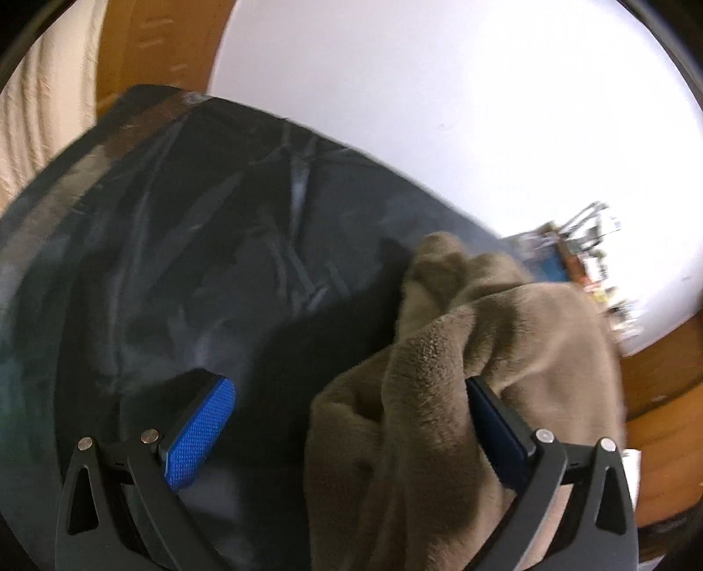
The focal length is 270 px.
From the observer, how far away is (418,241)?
0.730ft

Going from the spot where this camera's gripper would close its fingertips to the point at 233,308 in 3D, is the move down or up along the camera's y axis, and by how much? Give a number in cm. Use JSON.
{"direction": "up", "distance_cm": 2.8}

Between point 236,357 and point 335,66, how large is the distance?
51.53 inches

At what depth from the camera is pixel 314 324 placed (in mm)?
141

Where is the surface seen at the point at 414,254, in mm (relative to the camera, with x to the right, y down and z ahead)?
(52, -33, 212)

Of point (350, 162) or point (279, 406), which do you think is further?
point (350, 162)

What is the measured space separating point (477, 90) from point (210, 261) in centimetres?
132.0

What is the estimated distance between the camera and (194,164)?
0.492 feet

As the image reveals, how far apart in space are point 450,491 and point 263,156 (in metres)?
0.233

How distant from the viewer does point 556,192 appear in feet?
3.656

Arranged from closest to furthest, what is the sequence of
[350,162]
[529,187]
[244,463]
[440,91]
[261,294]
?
[244,463] → [261,294] → [350,162] → [440,91] → [529,187]

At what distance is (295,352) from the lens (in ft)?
0.424

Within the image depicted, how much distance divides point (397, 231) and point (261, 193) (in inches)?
4.39

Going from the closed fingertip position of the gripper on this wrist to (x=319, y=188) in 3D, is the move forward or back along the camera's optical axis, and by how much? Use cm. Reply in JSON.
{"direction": "forward", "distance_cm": 6.5}

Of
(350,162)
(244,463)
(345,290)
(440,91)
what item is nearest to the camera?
(244,463)

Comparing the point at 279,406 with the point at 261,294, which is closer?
the point at 279,406

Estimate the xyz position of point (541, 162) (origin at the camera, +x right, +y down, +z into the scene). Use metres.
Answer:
(1.014, -0.699, 1.016)

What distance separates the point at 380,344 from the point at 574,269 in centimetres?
152.6

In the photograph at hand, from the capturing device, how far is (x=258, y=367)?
0.117 metres

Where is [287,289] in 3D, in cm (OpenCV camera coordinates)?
(-3.4, -0.3, 14.4)

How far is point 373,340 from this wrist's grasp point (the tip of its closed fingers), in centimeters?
2.9

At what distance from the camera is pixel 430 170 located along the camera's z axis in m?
1.247

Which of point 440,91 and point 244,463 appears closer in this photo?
point 244,463

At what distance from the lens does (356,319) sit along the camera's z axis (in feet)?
0.510

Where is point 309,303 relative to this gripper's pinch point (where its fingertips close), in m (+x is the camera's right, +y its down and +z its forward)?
(-0.022, -0.030, 0.015)

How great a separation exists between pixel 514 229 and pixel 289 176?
65.13 inches

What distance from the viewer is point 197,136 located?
0.163 m
